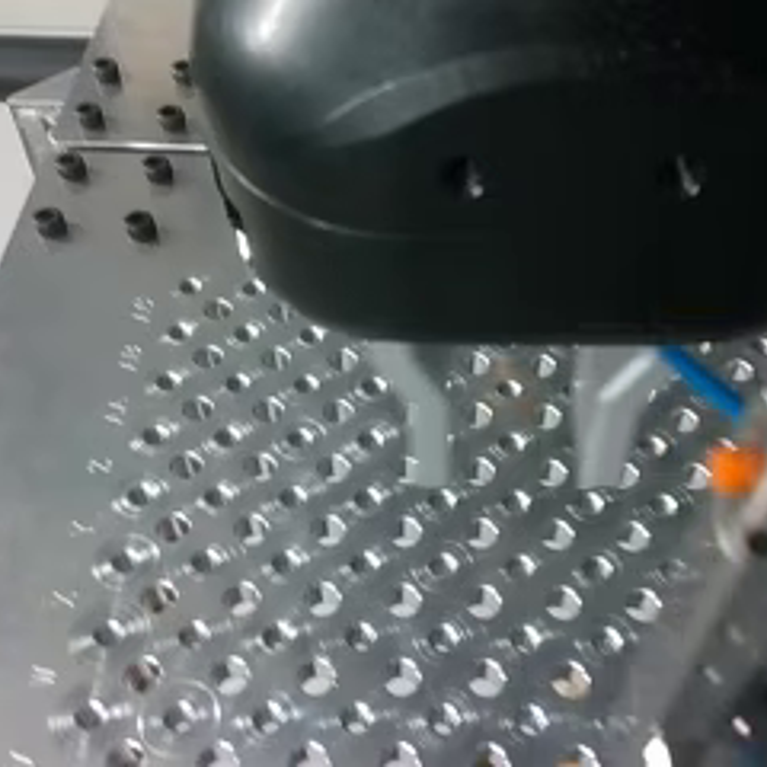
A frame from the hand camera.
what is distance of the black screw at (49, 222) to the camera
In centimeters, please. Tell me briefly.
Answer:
Maybe 31.9 centimeters.
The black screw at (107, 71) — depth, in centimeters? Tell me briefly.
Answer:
Around 37.7 centimeters.
